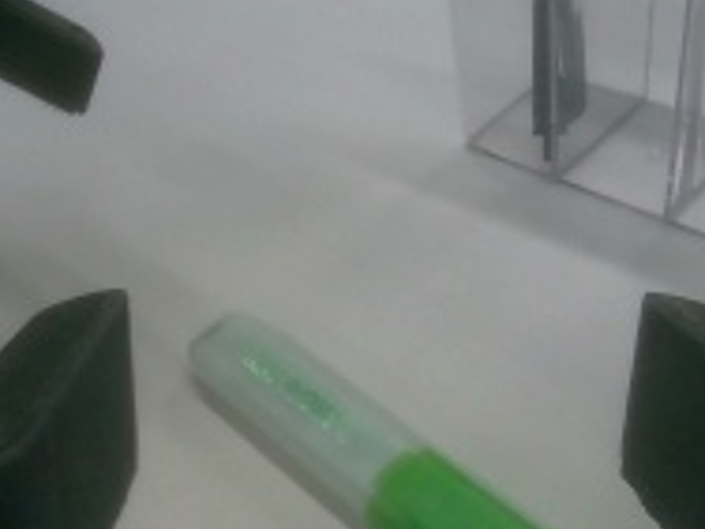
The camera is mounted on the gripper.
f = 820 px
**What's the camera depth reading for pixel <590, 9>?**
9.3in

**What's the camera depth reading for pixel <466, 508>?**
7.4in

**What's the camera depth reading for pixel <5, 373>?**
2.9in

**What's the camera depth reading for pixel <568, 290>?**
9.9in

